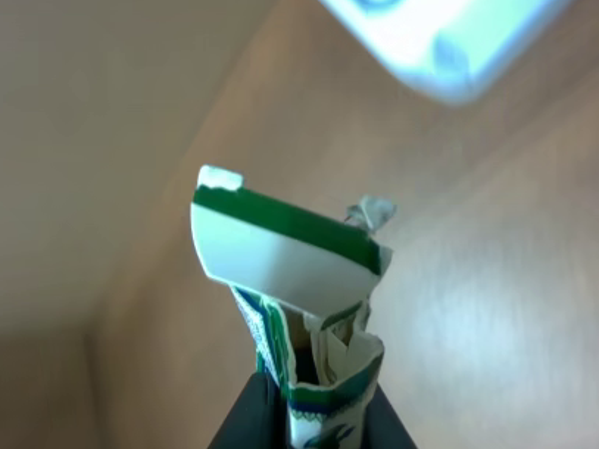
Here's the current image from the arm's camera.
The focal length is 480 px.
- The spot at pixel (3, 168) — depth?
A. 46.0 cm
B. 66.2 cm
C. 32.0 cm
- A
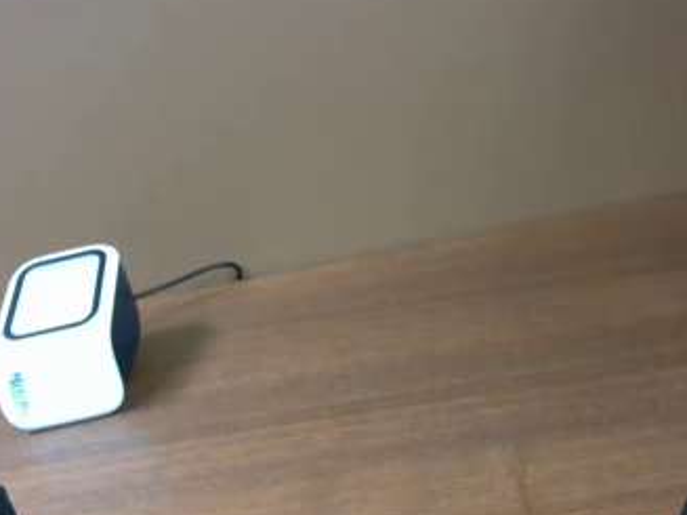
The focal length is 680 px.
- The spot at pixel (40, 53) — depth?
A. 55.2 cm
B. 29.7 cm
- A
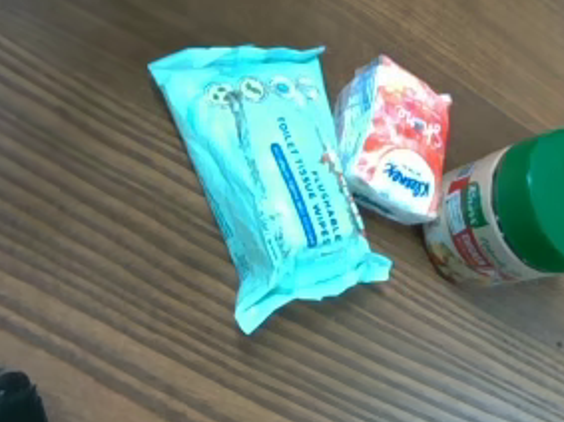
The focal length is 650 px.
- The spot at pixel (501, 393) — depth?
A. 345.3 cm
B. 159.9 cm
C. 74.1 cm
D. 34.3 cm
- D
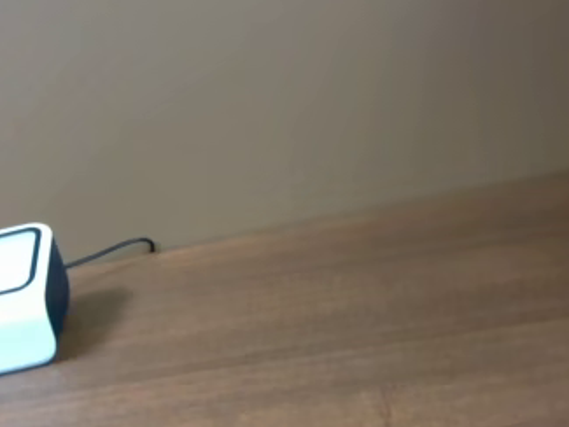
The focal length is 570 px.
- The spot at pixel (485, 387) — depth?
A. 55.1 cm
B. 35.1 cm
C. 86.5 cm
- B
